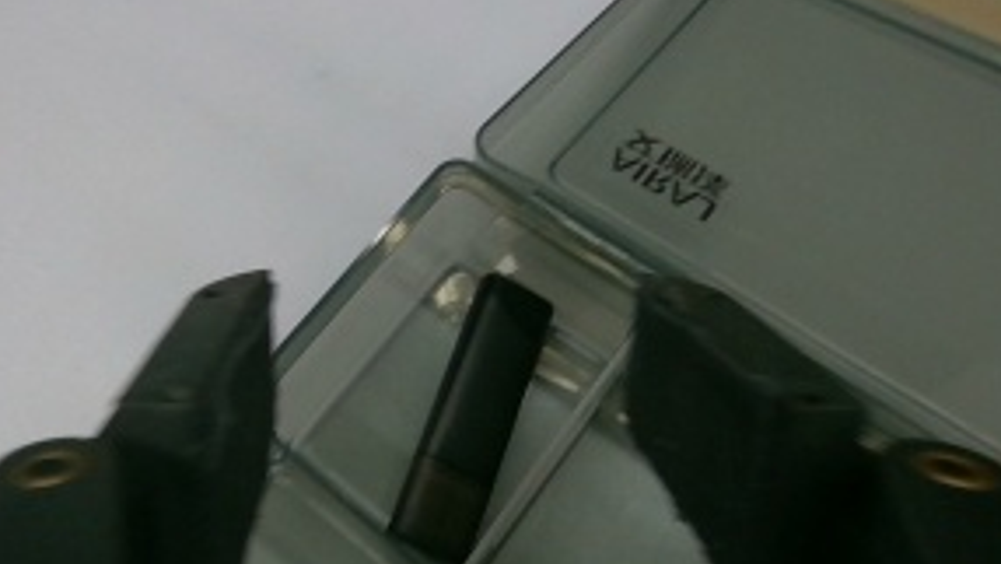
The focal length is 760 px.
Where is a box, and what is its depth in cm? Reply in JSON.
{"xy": [820, 131], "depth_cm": 18.2}
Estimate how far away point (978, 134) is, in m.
0.18
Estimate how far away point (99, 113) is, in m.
0.21
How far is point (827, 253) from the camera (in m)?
0.17
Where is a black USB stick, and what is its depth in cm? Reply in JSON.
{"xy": [502, 334], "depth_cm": 16.7}
